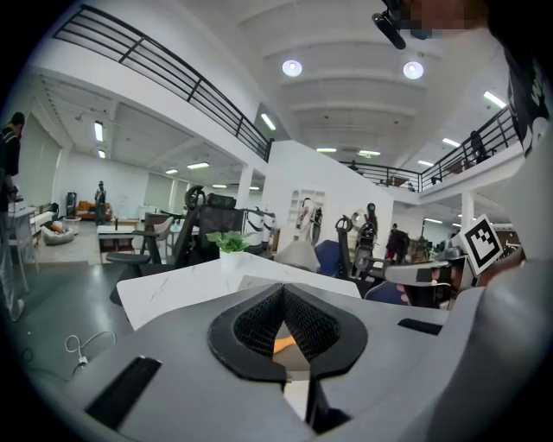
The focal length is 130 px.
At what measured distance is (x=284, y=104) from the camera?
4.253 metres

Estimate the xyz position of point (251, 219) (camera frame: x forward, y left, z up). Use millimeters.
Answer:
(2965, 647, 13)

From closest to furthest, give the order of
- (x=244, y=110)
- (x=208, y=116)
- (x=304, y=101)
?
(x=208, y=116), (x=244, y=110), (x=304, y=101)

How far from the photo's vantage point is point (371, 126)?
4309 mm

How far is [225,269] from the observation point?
0.532 m

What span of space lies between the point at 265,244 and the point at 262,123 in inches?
175.06

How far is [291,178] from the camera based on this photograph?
3.819 meters

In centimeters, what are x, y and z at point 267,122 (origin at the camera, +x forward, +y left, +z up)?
(446.5, 49.9, 391.6)

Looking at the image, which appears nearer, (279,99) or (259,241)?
(259,241)

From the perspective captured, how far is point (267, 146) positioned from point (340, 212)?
334.3 centimetres

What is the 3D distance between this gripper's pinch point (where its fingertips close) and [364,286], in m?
1.315

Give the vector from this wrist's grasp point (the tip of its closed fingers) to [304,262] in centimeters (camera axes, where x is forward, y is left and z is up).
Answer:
(118.9, -24.6, -37.9)

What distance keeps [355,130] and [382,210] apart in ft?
14.905

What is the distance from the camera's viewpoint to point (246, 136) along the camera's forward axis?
3.406 m

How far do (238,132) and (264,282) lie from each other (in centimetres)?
377.0

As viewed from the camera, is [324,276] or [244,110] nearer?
[324,276]

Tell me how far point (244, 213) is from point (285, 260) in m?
1.911

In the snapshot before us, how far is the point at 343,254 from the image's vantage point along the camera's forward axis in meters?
1.002

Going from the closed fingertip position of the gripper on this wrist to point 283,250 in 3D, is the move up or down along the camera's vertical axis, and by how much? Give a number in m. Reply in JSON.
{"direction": "down", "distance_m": 0.280}

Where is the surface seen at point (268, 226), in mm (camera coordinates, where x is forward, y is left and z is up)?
(3486, 313, -171)

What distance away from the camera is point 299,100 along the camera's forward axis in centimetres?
407.6

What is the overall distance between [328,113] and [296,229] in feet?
16.808

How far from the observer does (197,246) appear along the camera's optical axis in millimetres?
1417

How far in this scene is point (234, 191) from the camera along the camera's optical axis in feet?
18.061

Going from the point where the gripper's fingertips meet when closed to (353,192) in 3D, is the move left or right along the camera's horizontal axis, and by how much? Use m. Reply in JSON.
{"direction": "right", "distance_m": 1.958}

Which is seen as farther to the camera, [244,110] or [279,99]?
[279,99]

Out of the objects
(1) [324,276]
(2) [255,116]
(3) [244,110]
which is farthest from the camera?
(2) [255,116]
